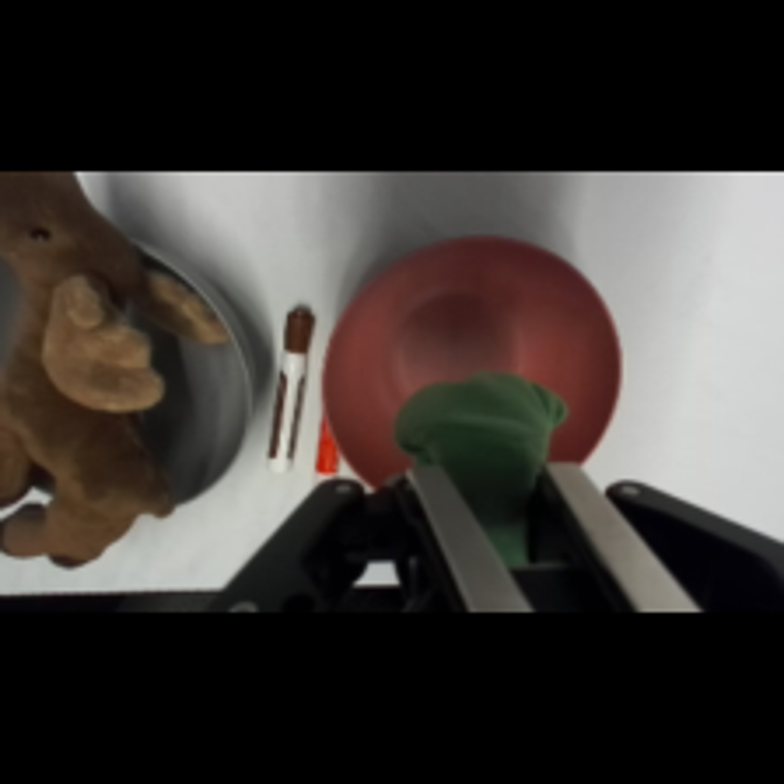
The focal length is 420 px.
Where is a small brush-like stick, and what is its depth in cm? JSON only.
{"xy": [295, 376], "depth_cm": 28.9}
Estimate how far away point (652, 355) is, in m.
0.30
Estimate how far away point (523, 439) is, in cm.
12.7
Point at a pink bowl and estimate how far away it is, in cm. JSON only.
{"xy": [474, 341], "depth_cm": 29.0}
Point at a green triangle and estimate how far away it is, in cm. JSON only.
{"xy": [481, 435], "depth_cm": 12.7}
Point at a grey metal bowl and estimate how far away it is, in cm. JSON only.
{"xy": [218, 411], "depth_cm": 30.9}
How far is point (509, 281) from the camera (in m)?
0.27
